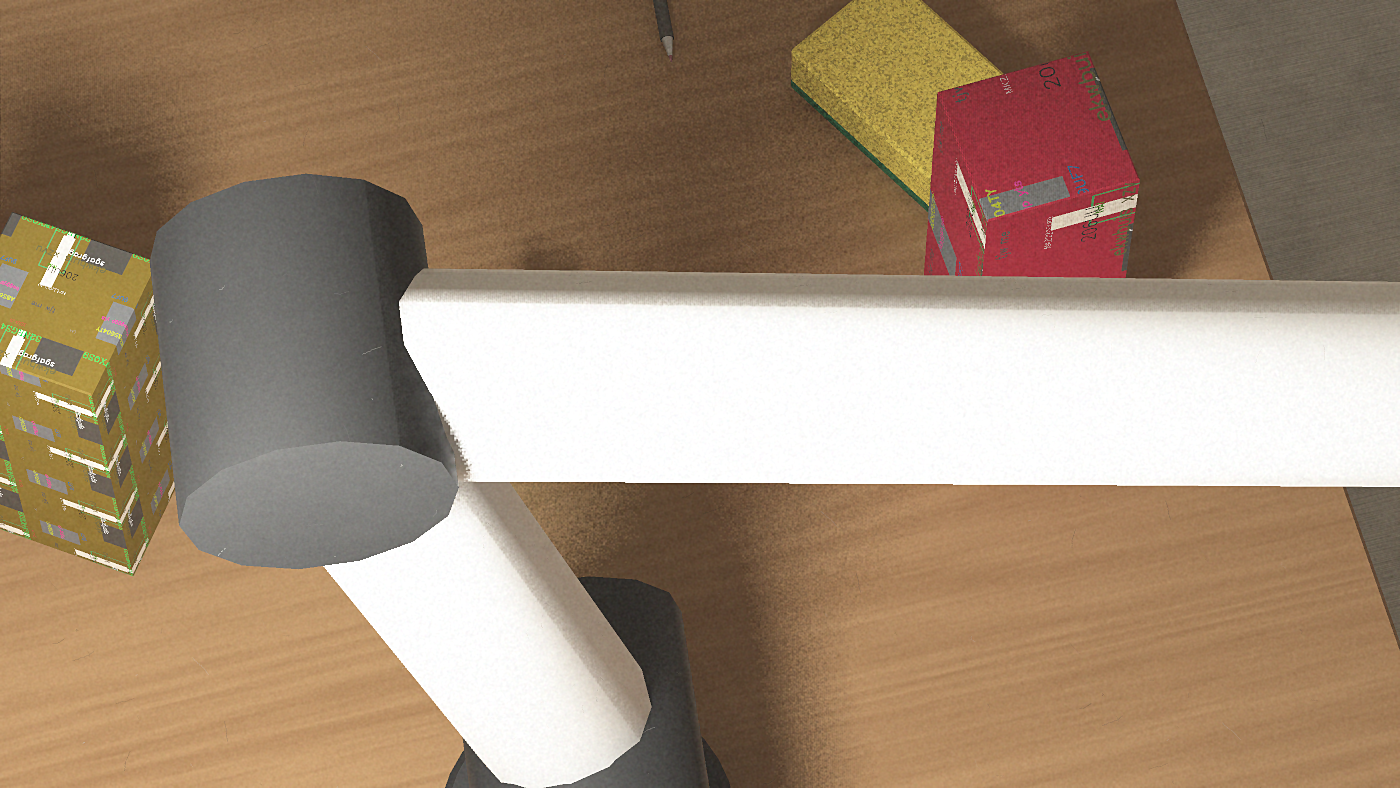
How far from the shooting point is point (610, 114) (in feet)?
8.661

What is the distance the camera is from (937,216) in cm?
250.8

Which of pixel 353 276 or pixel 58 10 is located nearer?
pixel 353 276

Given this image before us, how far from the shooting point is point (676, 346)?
198.5cm

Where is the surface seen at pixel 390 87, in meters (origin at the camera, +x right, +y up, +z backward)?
(-0.156, 0.154, -2.647)

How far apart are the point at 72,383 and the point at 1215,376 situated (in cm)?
58.3

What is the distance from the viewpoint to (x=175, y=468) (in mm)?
1973

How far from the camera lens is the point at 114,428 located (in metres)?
2.407

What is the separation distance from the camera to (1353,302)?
6.730 ft

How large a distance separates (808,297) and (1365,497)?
1283mm

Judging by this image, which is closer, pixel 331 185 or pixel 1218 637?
pixel 331 185

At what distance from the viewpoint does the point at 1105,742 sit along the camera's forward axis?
8.148 ft

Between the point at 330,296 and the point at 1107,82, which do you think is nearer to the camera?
the point at 330,296

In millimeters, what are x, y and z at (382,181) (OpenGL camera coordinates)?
(-158, 106, -2623)

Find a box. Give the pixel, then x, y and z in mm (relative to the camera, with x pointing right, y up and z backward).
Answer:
(80,396), at (-277, -1, -2359)

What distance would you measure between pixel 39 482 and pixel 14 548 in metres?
0.076

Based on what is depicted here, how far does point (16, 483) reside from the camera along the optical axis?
2.477m

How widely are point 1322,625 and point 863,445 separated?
563 mm
